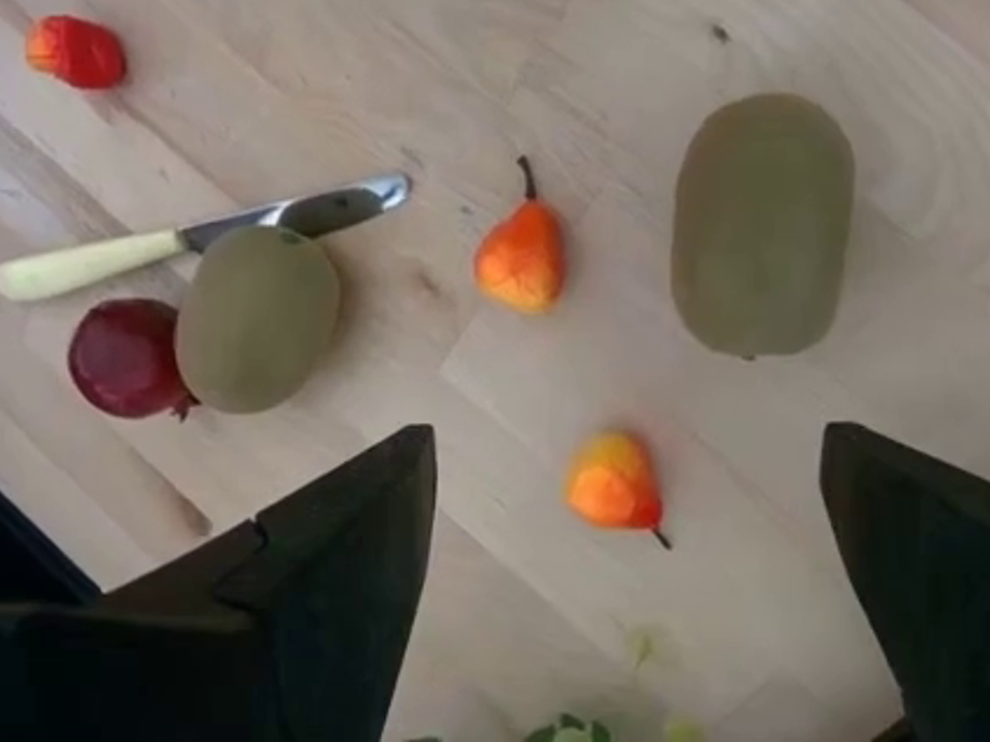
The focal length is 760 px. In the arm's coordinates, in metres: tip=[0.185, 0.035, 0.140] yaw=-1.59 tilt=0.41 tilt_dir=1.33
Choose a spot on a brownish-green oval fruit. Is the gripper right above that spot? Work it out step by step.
Brownish-green oval fruit: pixel (766, 172)
Spot straight below the gripper: (739, 307)
Error right in the picture ≈ 0.003 m
Error up in the picture ≈ 0.033 m
Picture right, in the arm's axes = (cos(yaw), sin(yaw)) = (cos(-1.59), sin(-1.59)) = (-0.019, -1.000)
Picture up, in the arm's axes = (-sin(yaw), cos(yaw)) = (1.000, -0.019)
Move = error right * picture right + error up * picture up = 0.003 * (-0.019, -1.000) + 0.033 * (1.000, -0.019) = (0.033, -0.004) m
Target = tip + move = (0.185, 0.035) + (0.033, -0.004) = (0.218, 0.031) m
Length of the move = sqrt(0.033^2 + (-0.004)^2) = 0.033 m
Lined up (within 0.02 m)? 0.033 >= 0.02, so no
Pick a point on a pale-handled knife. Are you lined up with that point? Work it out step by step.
Pale-handled knife: pixel (31, 277)
Spot straight below the gripper: (739, 307)
Error right in the picture ≈ -0.303 m
Error up in the picture ≈ -0.020 m (as if seen from straight overhead; perspective puts the point's pixel above the landing spot)
Picture right, in the arm's axes = (cos(yaw), sin(yaw)) = (cos(-1.59), sin(-1.59)) = (-0.019, -1.000)
Picture up, in the arm's axes = (-sin(yaw), cos(yaw)) = (1.000, -0.019)
Move = error right * picture right + error up * picture up = -0.303 * (-0.019, -1.000) + (-0.020) * (1.000, -0.019) = (-0.014, 0.303) m
Target = tip + move = (0.185, 0.035) + (-0.014, 0.303) = (0.171, 0.338) m
Length of the move = sqrt((-0.014)^2 + 0.303^2) = 0.303 m
Lined up (within 0.02 m)? 0.303 >= 0.02, so no
